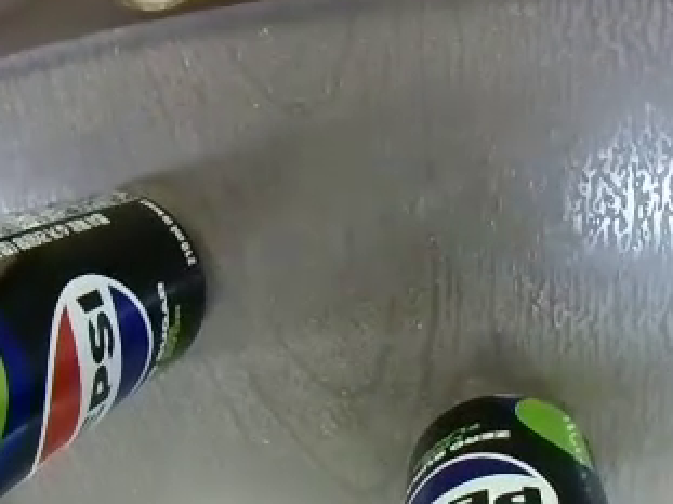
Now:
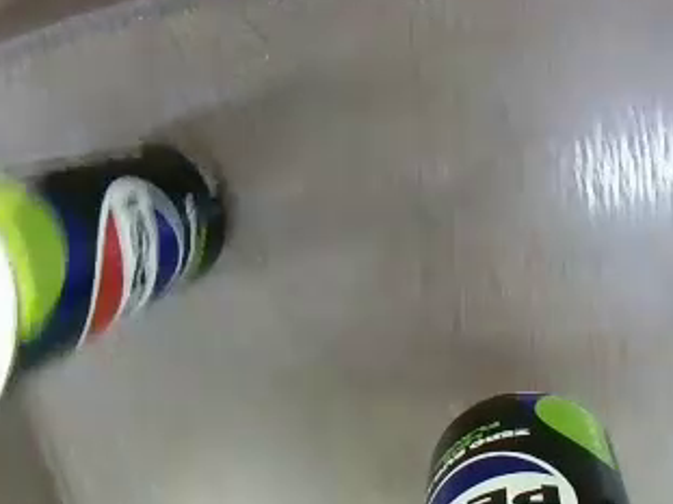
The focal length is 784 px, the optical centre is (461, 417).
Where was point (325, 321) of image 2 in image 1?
[310, 405]
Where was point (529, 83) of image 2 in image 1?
[554, 154]
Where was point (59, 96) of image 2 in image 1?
[25, 134]
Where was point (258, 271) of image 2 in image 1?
[238, 346]
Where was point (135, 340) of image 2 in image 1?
[100, 410]
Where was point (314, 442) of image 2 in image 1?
out of view
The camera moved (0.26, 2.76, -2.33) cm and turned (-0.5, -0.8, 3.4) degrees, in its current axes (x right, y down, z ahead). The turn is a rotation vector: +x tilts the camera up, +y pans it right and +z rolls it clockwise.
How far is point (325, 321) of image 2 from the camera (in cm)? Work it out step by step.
In image 1: (310, 405)
Lens distortion: small
With the camera's turn undone = (310, 405) rotated by (0.5, 0.8, -3.4) degrees = (321, 407)
Disparity in y = 407 − 321 = 86 px
Pixels from centre = 407 − 417 = -10 px
Depth = (focal length × move down − pixels from centre × move ahead) ÷ disparity = (784 × 2.76 − (-10) × (-2.33)) ÷ 86 = (2163.84 − 23.3) ÷ 86 = 2140.54 ÷ 86 = 24.9 cm
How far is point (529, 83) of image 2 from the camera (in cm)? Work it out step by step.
In image 1: (554, 154)
Lens distortion: too large to triangulate
Depth by eye ≈ 21.9 cm
